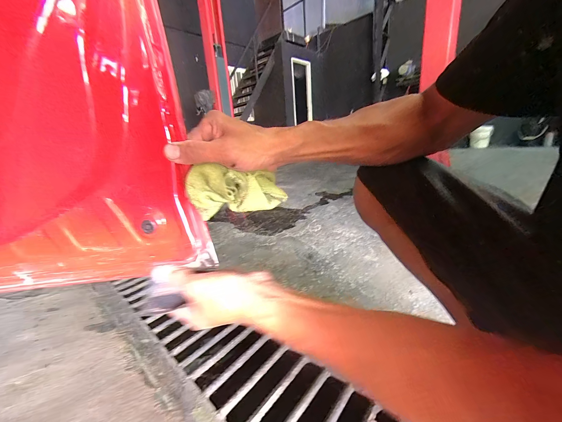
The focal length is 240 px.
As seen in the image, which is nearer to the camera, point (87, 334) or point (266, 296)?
point (266, 296)

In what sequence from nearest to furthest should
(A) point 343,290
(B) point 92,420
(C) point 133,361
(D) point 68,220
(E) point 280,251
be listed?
(D) point 68,220
(B) point 92,420
(C) point 133,361
(A) point 343,290
(E) point 280,251

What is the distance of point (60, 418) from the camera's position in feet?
1.459

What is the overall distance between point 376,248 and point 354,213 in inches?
18.60

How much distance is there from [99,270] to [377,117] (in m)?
0.417

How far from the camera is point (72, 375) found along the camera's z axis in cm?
53.8

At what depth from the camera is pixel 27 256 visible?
1.003ft

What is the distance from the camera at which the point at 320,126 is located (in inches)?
12.06

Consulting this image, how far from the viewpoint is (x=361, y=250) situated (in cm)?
102.4

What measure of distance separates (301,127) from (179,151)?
0.148 meters

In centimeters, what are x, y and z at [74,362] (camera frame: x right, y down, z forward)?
(-49.8, 36.4, 57.1)

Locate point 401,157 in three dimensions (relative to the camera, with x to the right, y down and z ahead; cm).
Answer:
(17.3, -7.6, 34.0)

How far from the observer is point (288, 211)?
1.675 metres

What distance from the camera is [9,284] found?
0.313 m

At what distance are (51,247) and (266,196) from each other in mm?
282

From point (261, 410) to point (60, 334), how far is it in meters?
0.613

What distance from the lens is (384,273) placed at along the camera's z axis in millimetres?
850

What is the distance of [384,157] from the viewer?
33.4 centimetres

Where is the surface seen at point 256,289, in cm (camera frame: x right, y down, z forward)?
(-2.7, 8.5, 25.7)

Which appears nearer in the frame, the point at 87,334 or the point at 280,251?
the point at 87,334

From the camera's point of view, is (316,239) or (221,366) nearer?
(221,366)

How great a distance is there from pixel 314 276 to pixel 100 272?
68.0cm

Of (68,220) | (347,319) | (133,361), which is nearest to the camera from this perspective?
(347,319)
